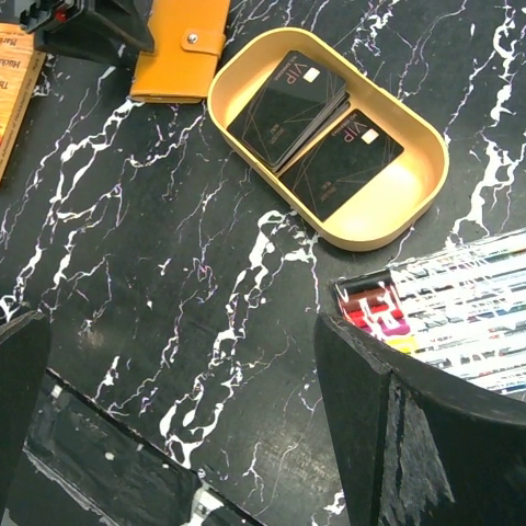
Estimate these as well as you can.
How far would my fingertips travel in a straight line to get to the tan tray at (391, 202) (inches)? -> 10
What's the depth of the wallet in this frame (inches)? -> 17
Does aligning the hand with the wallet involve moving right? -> nope
